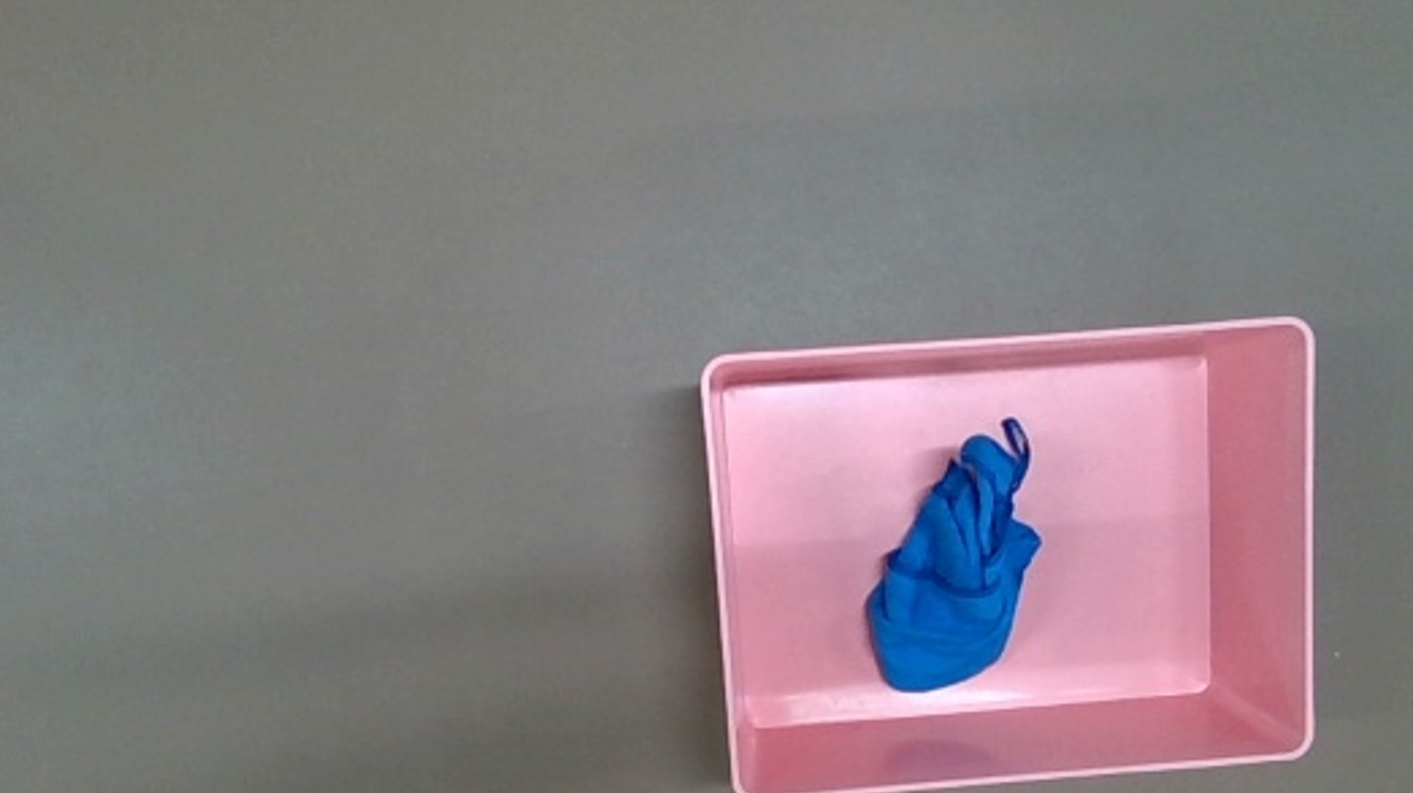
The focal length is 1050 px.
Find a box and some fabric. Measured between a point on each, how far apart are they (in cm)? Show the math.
Box: pixel (1159, 653), depth ~ 66.2 cm
Fabric: pixel (943, 604), depth ~ 62.9 cm
Difference in the image plane ~ 14.8 cm
Depth difference = 66.2 - 62.9 = 3.3 cm
Straight-line distance = sqrt(difference in the image plane**2 + depth difference**2) = sqrt(14.8**2 + 3.3**2) = 15.2 cm
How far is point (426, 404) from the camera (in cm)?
63.0
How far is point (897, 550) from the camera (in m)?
0.647
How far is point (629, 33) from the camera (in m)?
0.602
